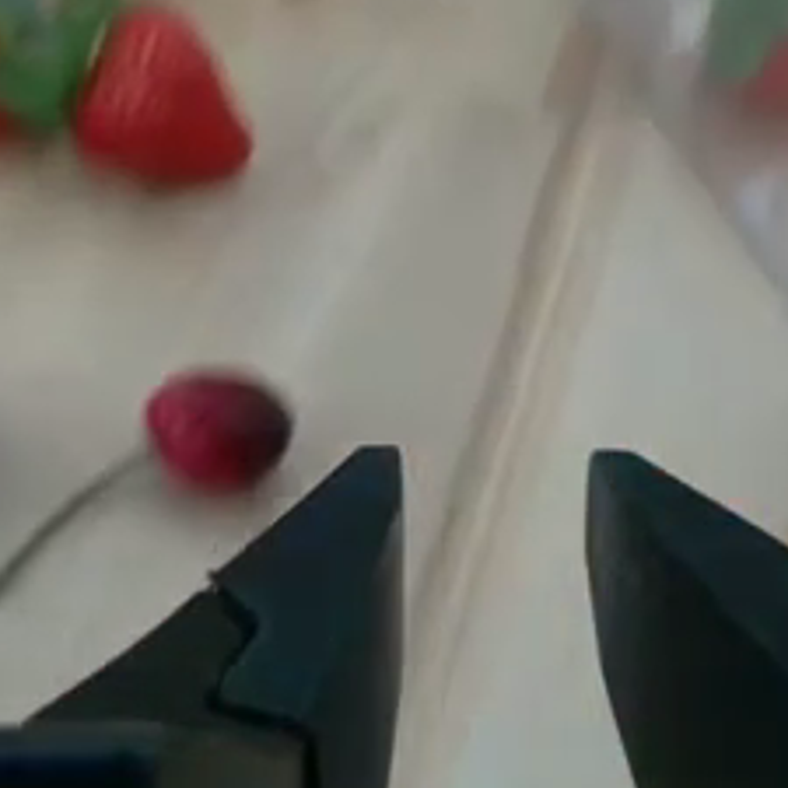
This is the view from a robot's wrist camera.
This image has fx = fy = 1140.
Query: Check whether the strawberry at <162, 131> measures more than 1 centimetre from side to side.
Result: yes
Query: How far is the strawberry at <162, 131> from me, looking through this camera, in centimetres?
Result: That's 21 centimetres.
